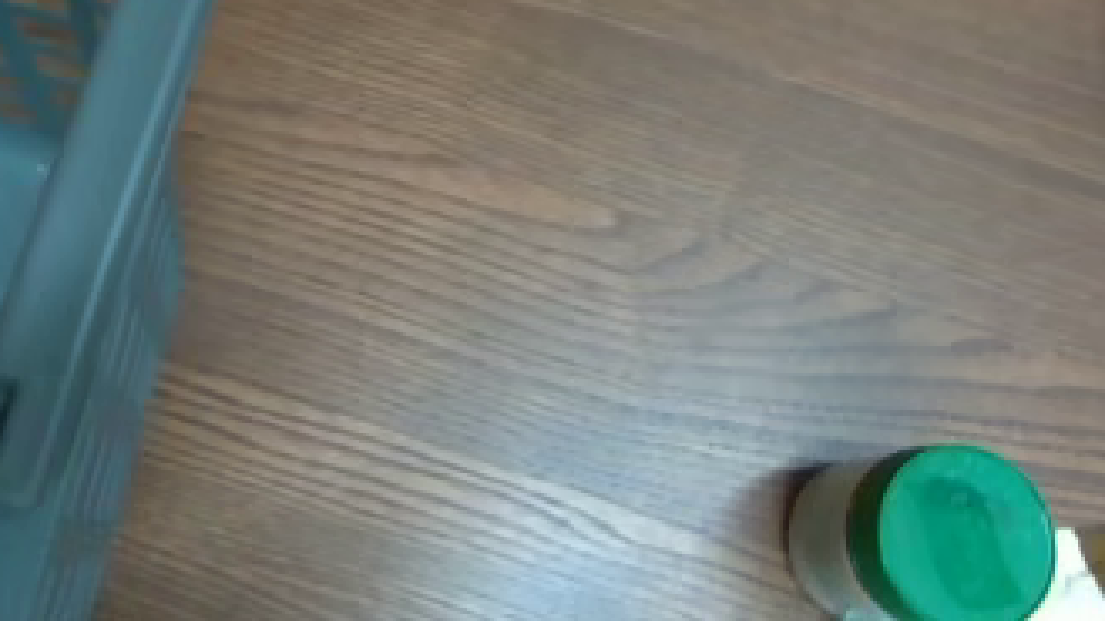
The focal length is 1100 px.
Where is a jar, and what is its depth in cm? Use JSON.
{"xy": [918, 525], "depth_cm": 37.6}
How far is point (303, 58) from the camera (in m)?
0.489
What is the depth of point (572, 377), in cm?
46.3
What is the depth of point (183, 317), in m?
0.453
